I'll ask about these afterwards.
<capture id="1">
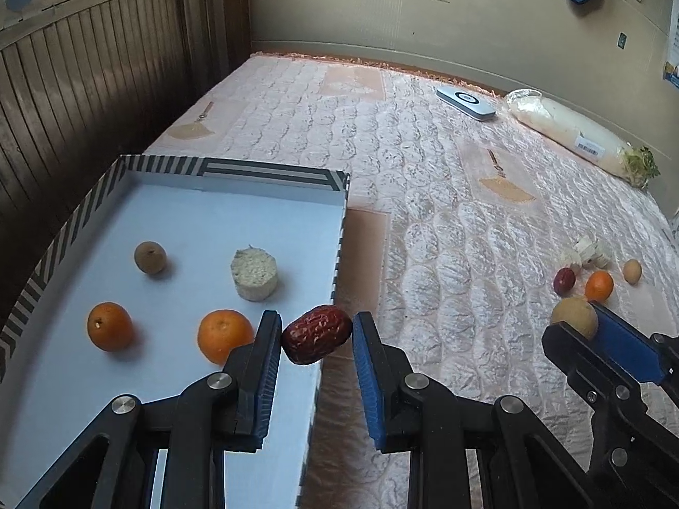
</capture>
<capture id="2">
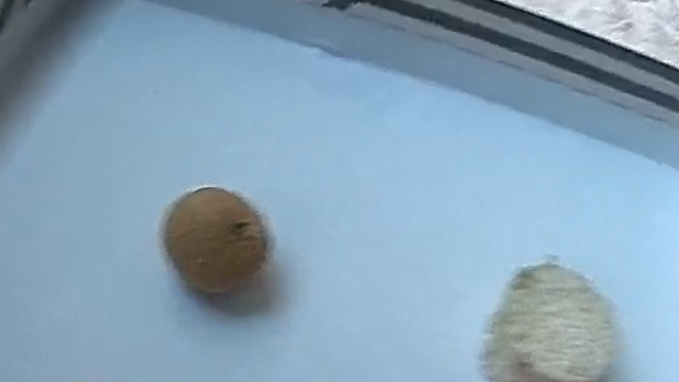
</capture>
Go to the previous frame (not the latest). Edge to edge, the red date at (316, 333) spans 0.018m.
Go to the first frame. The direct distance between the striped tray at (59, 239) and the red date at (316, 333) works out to 0.227m.
